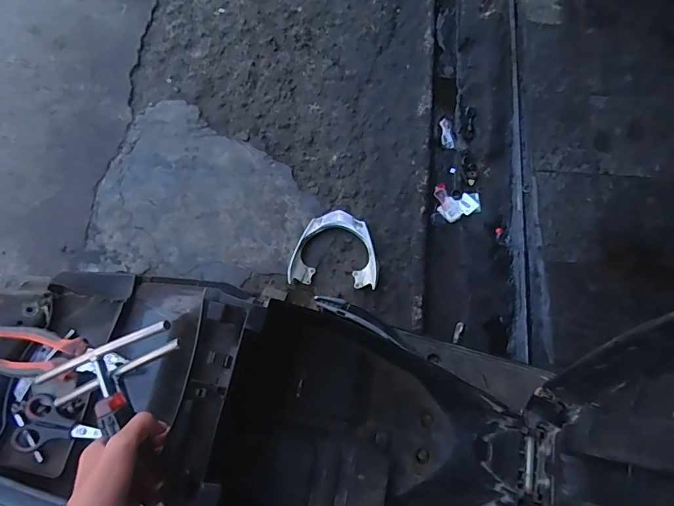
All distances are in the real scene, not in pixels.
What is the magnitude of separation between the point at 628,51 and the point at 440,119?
0.652 meters

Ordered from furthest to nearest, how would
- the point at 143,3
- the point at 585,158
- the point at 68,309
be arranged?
the point at 143,3 > the point at 585,158 > the point at 68,309

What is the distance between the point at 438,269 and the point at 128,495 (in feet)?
3.488

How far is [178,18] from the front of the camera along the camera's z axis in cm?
164.3

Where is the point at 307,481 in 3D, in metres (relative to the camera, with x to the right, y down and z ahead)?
(-0.038, 0.300, 0.556)

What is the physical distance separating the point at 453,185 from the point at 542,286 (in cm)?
42.0

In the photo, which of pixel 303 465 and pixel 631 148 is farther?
pixel 631 148

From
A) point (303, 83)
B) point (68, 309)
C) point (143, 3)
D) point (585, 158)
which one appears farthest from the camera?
point (143, 3)

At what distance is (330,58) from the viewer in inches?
60.83

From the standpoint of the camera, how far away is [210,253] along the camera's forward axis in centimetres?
130.8

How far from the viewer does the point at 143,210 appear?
4.481 feet

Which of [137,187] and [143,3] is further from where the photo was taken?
[143,3]

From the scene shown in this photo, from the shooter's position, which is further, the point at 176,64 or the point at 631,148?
the point at 176,64

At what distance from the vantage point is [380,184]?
137.3 cm

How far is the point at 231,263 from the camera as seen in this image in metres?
1.302

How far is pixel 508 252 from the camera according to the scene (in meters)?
1.284

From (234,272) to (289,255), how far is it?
175 mm

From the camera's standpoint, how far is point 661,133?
131.7cm

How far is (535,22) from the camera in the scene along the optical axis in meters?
1.518

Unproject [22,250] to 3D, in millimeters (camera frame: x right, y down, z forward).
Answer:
(-985, -9, 1326)

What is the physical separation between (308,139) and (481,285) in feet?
2.430

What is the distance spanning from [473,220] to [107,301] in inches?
42.67

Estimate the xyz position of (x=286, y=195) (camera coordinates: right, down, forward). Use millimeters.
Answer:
(-164, -187, 1382)
